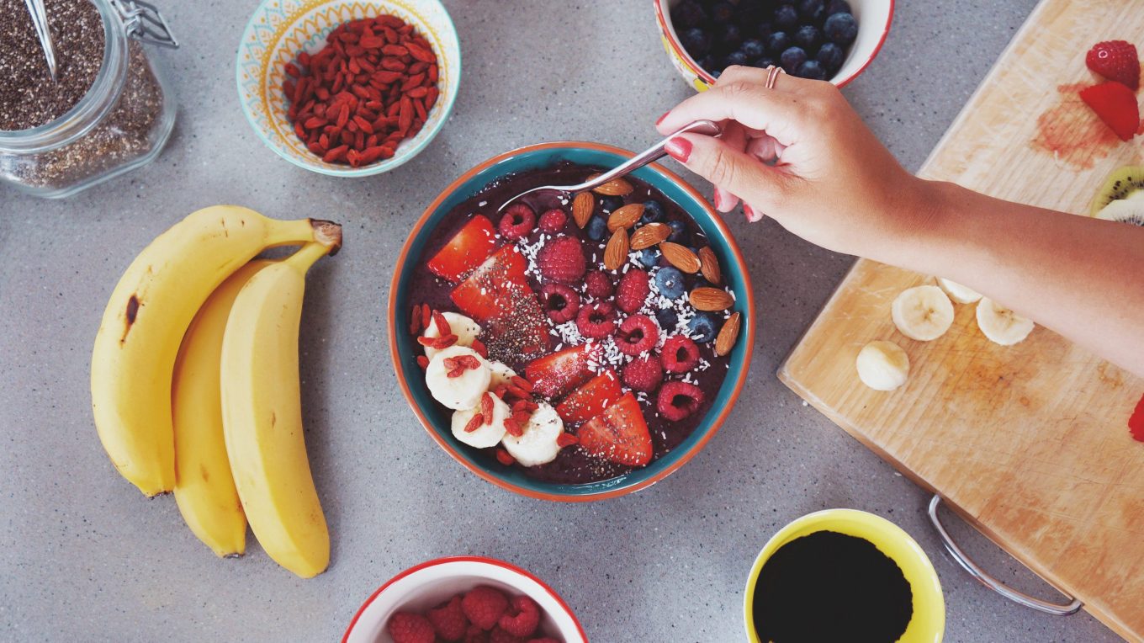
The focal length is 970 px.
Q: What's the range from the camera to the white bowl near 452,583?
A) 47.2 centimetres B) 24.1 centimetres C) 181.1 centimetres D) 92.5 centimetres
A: A
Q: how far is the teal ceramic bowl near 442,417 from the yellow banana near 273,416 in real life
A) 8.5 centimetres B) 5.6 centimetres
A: A
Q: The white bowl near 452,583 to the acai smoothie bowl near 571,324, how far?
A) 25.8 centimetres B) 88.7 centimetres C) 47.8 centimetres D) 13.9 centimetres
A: D
